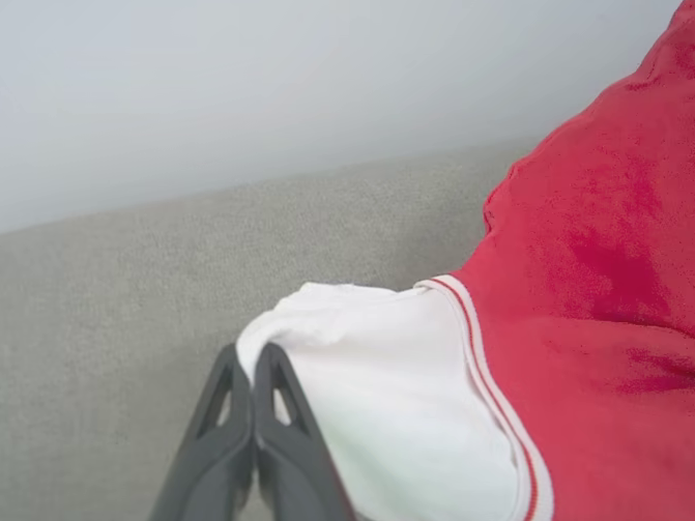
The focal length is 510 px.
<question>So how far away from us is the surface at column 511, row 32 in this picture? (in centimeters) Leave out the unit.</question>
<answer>52.7</answer>
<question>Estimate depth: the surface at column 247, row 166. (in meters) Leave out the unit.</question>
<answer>0.550</answer>
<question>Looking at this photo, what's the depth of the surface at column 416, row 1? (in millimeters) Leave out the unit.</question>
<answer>471</answer>
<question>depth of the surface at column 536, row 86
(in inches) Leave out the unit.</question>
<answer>23.2</answer>
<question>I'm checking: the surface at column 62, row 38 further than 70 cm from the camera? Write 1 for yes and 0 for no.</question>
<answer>0</answer>
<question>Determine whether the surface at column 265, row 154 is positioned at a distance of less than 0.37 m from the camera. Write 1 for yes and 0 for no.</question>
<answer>0</answer>
